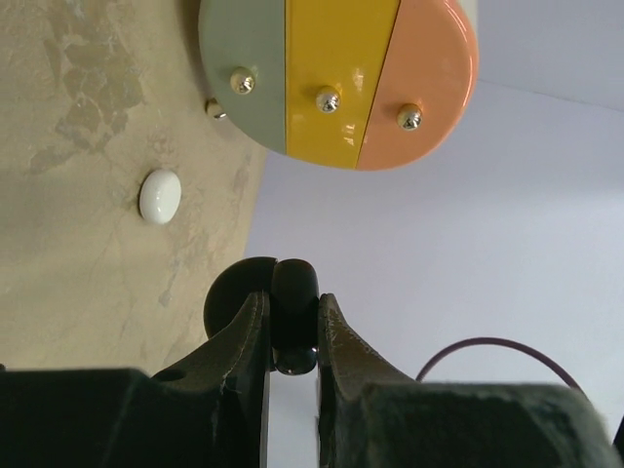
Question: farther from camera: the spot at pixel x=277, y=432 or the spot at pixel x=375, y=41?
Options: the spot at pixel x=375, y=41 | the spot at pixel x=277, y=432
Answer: the spot at pixel x=375, y=41

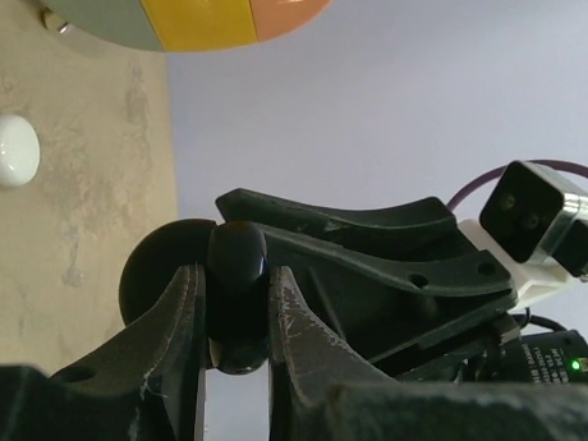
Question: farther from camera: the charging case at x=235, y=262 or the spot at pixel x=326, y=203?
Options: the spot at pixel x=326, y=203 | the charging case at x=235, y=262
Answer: the spot at pixel x=326, y=203

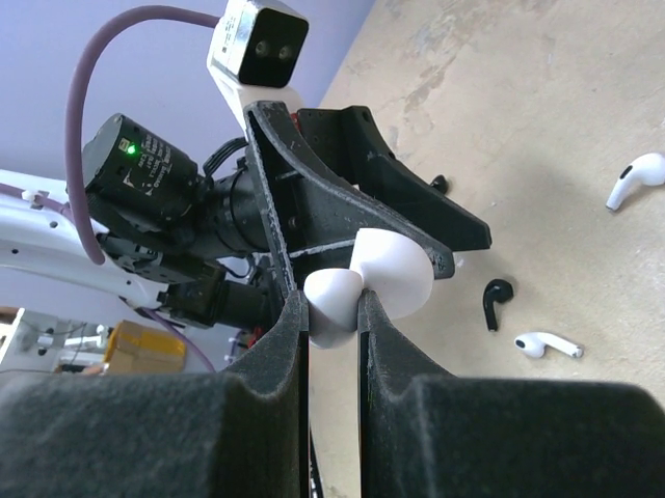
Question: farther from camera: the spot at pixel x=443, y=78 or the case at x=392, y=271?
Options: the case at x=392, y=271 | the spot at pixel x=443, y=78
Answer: the spot at pixel x=443, y=78

